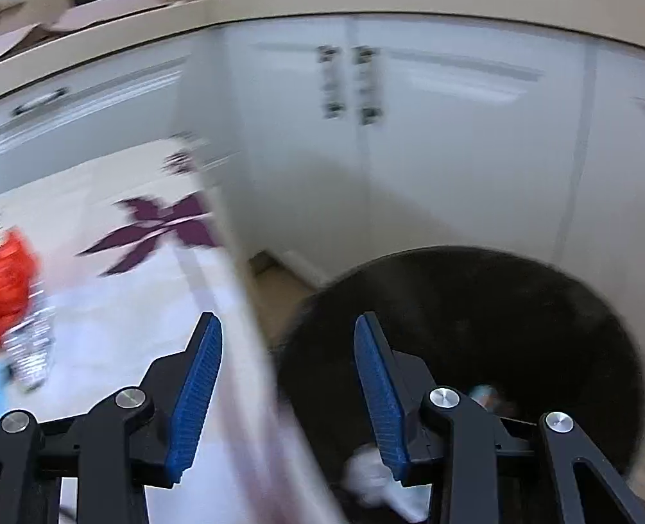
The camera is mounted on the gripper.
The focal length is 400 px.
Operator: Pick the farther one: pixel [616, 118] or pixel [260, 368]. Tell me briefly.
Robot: Pixel [616, 118] sits farther back.
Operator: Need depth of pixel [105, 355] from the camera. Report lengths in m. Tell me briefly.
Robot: Around 0.184 m.
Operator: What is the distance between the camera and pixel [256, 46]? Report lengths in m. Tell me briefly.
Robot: The depth is 0.673 m.
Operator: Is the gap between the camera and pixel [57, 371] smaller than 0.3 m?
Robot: yes
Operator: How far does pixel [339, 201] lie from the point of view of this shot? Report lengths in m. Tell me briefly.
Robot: About 0.732 m from the camera.
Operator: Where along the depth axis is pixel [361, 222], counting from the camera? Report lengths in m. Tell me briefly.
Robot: The depth is 0.715 m.
